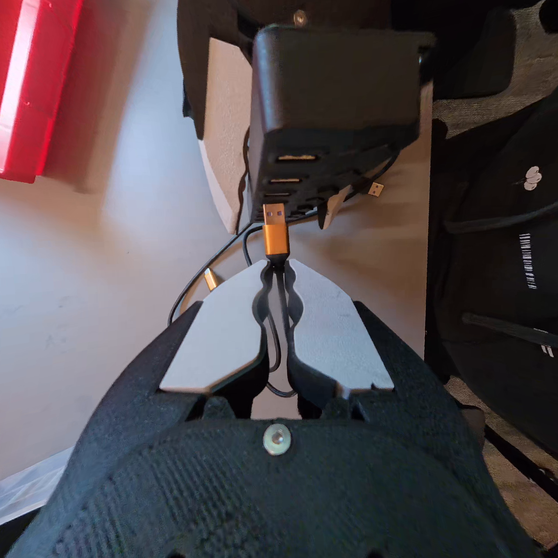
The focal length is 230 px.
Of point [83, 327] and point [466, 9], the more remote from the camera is point [83, 327].
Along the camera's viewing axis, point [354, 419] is 0.06 m out.
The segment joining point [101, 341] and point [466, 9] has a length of 0.49 m.
